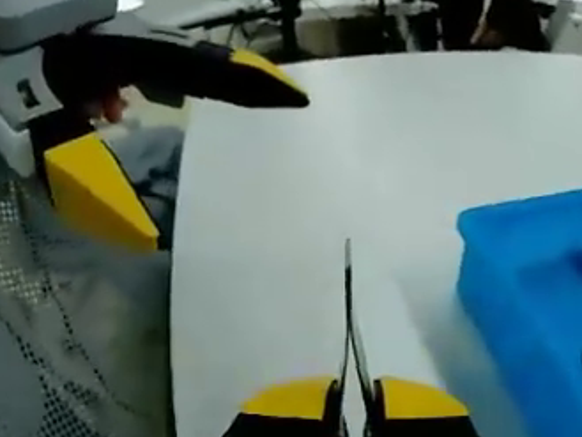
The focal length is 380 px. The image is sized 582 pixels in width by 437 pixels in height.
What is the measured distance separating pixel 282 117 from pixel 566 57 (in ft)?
2.620

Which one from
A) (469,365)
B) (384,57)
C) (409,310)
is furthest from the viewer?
(384,57)

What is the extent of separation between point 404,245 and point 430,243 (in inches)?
0.72

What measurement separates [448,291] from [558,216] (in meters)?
0.081

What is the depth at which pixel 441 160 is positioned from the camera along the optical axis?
1.060 ft

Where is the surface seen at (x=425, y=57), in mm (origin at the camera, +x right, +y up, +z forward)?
(259, 320, 655)

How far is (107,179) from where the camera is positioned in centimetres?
10.4

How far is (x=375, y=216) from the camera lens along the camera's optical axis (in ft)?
0.878

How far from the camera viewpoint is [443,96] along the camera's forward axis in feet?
1.525

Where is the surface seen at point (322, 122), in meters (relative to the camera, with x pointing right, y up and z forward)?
(0.035, 0.109, 0.418)

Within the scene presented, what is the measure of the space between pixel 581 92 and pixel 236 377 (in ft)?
2.189

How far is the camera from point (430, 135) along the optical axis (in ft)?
1.203

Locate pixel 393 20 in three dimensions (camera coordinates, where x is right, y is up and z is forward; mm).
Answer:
(608, 1244, 2039)

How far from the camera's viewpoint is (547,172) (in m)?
0.289

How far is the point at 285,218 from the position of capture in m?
0.279

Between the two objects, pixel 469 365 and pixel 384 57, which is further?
pixel 384 57

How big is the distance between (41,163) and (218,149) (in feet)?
0.962

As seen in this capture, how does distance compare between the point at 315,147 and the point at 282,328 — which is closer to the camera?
the point at 282,328

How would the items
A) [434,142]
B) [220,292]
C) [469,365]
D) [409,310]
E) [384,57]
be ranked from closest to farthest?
1. [469,365]
2. [409,310]
3. [220,292]
4. [434,142]
5. [384,57]

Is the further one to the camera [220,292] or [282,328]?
[220,292]

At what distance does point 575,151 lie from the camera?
315 mm

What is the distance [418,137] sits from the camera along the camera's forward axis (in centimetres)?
36.6

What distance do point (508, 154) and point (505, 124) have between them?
3.32 inches
